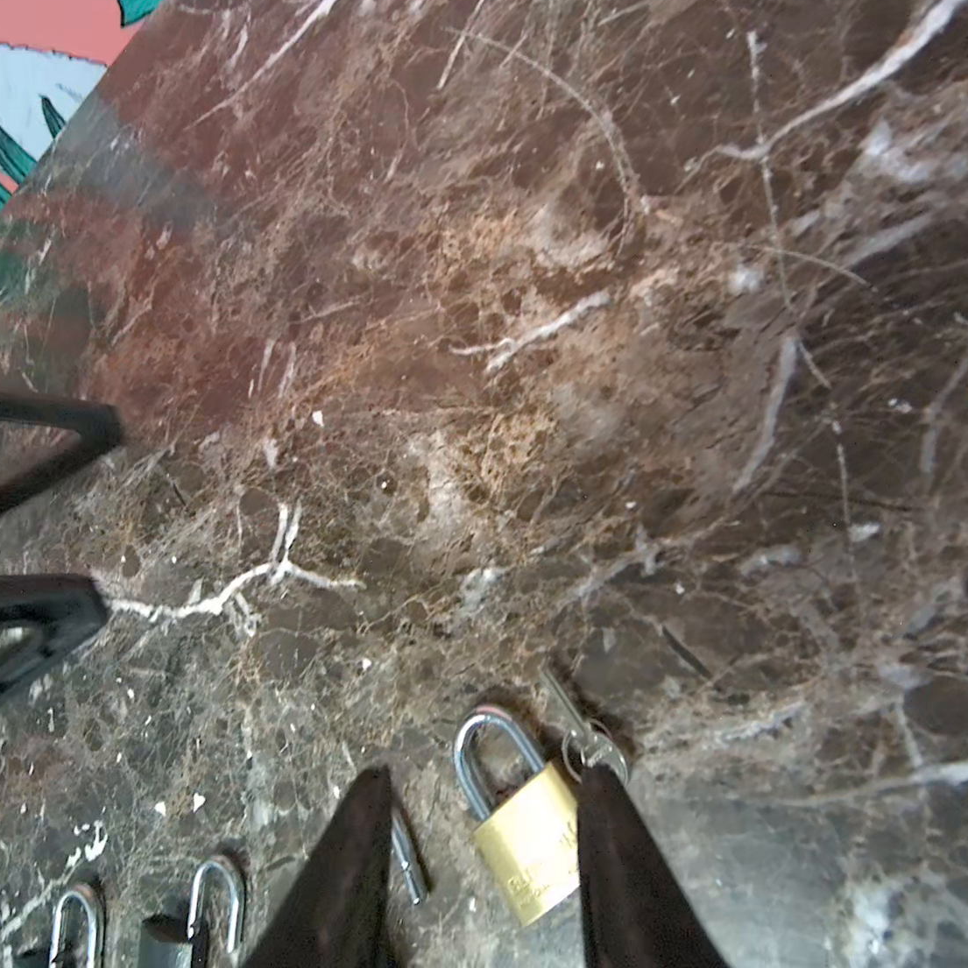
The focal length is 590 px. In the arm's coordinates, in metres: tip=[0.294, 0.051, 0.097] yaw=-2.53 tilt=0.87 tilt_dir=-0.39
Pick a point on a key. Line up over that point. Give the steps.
Key: at (557, 702)
Where the gripper would land: (635, 717)
Gap right in the picture ~ -0.024 m
Gap up in the picture ~ 0.002 m
Picture right, in the arm's axes = (cos(yaw), sin(yaw)) = (cos(-2.53), sin(-2.53)) = (-0.819, -0.574)
Picture up, in the arm's axes = (-sin(yaw), cos(yaw)) = (0.574, -0.819)
Move = gap right * picture right + gap up * picture up = -0.024 * (-0.819, -0.574) + 0.002 * (0.574, -0.819) = (0.021, 0.012) m
Goal = tip + move = (0.294, 0.051) + (0.021, 0.012) = (0.315, 0.063) m
Length of the move = sqrt(0.021**2 + 0.012**2) = 0.024 m
Lined up before moving (within 0.02 m)? 0.024 >= 0.02, so no
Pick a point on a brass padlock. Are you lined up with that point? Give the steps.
Brass padlock: at (522, 835)
Where the gripper would land: (635, 717)
Gap right in the picture ~ -0.033 m
Gap up in the picture ~ -0.031 m
Picture right, in the arm's axes = (cos(yaw), sin(yaw)) = (cos(-2.53), sin(-2.53)) = (-0.819, -0.574)
Picture up, in the arm's axes = (-sin(yaw), cos(yaw)) = (0.574, -0.819)
Move = gap right * picture right + gap up * picture up = -0.033 * (-0.819, -0.574) + (-0.031) * (0.574, -0.819) = (0.009, 0.044) m
Goal = tip + move = (0.294, 0.051) + (0.009, 0.044) = (0.303, 0.095) m
Length of the move = sqrt(0.009**2 + 0.044**2) = 0.045 m
Lined up (within 0.02 m)? 0.045 >= 0.02, so no
